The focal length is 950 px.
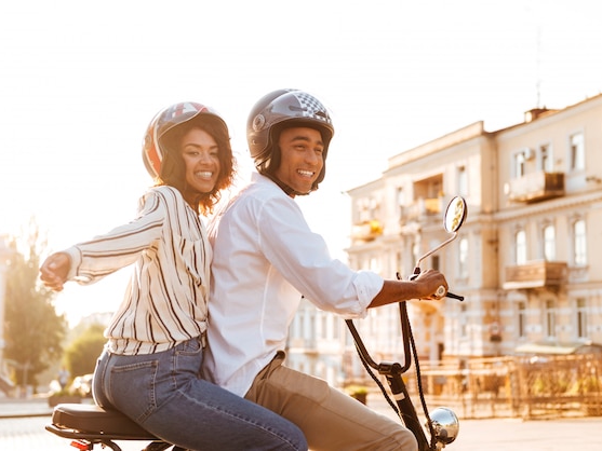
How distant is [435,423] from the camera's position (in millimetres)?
3880

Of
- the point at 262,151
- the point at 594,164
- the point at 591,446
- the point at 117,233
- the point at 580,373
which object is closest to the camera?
the point at 117,233

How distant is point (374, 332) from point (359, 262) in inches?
216

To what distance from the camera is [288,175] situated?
11.9ft

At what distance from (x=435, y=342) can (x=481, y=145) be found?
35.7ft

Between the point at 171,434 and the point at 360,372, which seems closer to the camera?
the point at 171,434

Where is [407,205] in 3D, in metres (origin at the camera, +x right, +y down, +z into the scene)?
(5.66, -1.06, 50.51)

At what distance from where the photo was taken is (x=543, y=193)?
38861mm

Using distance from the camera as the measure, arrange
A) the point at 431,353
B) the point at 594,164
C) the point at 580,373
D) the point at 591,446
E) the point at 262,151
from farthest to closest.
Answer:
the point at 431,353 → the point at 594,164 → the point at 580,373 → the point at 591,446 → the point at 262,151

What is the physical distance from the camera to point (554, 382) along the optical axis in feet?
66.6

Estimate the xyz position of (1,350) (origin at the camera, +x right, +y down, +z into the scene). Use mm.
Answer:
(-12756, 5319, 40635)

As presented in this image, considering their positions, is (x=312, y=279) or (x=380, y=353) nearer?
(x=312, y=279)

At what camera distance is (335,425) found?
3442 mm

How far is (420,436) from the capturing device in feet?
12.2

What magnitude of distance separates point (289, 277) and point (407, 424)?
897mm

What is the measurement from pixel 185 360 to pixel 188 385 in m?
0.08

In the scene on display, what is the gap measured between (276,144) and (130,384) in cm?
107

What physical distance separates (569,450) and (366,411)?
936 centimetres

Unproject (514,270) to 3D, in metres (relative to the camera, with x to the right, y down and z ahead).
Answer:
(9.14, 1.92, 40.77)

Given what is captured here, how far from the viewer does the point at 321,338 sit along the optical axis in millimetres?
69378

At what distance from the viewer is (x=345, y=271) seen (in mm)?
3305

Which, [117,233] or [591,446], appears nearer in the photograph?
[117,233]

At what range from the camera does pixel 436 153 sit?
48.3 meters
